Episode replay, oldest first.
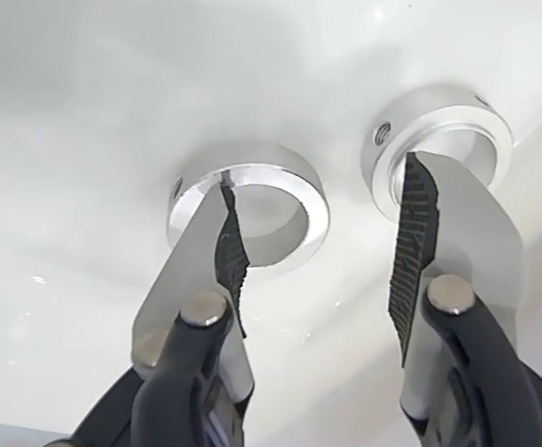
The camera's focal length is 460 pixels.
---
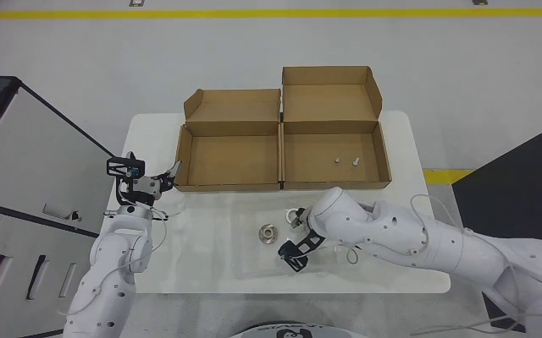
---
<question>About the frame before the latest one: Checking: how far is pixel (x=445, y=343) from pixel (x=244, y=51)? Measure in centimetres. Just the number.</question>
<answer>8.7</answer>
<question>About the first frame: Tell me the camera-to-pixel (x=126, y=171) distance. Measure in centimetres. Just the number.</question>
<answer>14.4</answer>
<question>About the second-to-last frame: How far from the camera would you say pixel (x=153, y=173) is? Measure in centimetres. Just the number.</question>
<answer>14.5</answer>
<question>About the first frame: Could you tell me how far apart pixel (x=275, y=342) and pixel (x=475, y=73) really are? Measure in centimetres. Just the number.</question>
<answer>14.6</answer>
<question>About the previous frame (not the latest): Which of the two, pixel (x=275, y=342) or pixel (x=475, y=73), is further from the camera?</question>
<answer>pixel (x=275, y=342)</answer>
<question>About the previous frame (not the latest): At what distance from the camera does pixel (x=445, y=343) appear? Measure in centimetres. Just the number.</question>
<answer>7.8</answer>
